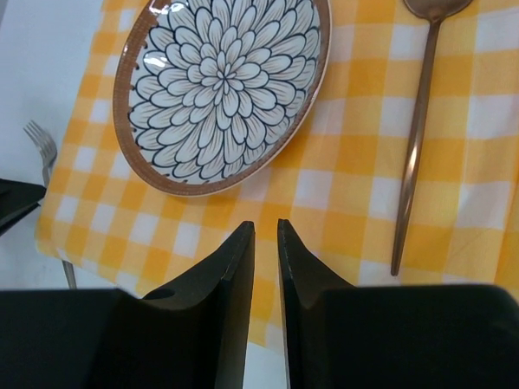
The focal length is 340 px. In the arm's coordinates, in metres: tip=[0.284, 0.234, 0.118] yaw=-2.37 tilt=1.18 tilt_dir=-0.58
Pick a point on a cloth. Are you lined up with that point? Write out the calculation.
Cloth: pixel (481, 226)
Spot straight below the gripper: (329, 241)
Gap right in the image ≈ 0.084 m
Gap up in the image ≈ 0.002 m
Image right, in the arm's axes = (cos(yaw), sin(yaw)) = (cos(-2.37), sin(-2.37)) = (-0.717, -0.697)
Image up, in the arm's axes = (-sin(yaw), cos(yaw)) = (0.697, -0.717)
Move = gap right × image right + gap up × image up = 0.084 × (-0.717, -0.697) + 0.002 × (0.697, -0.717) = (-0.059, -0.060) m
Goal = tip + move = (0.284, 0.234) + (-0.059, -0.060) = (0.225, 0.174) m
Distance to move = √((-0.059)² + (-0.060)²) = 0.084 m
Lined up (within 0.02 m)? 0.084 ≥ 0.02, so no
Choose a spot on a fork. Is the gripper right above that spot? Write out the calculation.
Fork: pixel (40, 137)
Spot straight below the gripper: (329, 241)
Gap right in the image ≈ -0.368 m
Gap up in the image ≈ 0.143 m
Image right, in the arm's axes = (cos(yaw), sin(yaw)) = (cos(-2.37), sin(-2.37)) = (-0.717, -0.697)
Image up, in the arm's axes = (-sin(yaw), cos(yaw)) = (0.697, -0.717)
Move = gap right × image right + gap up × image up = -0.368 × (-0.717, -0.697) + 0.143 × (0.697, -0.717) = (0.364, 0.154) m
Goal = tip + move = (0.284, 0.234) + (0.364, 0.154) = (0.648, 0.388) m
Distance to move = √(0.364² + 0.154²) = 0.395 m
Lined up (within 0.02 m)? 0.395 ≥ 0.02, so no
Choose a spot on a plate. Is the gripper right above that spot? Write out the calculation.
Plate: pixel (225, 55)
Spot straight below the gripper: (329, 241)
Gap right in the image ≈ -0.082 m
Gap up in the image ≈ 0.158 m
Image right, in the arm's axes = (cos(yaw), sin(yaw)) = (cos(-2.37), sin(-2.37)) = (-0.717, -0.697)
Image up, in the arm's axes = (-sin(yaw), cos(yaw)) = (0.697, -0.717)
Move = gap right × image right + gap up × image up = -0.082 × (-0.717, -0.697) + 0.158 × (0.697, -0.717) = (0.169, -0.056) m
Goal = tip + move = (0.284, 0.234) + (0.169, -0.056) = (0.453, 0.178) m
Distance to move = √(0.169² + (-0.056)²) = 0.178 m
Lined up (within 0.02 m)? 0.178 ≥ 0.02, so no
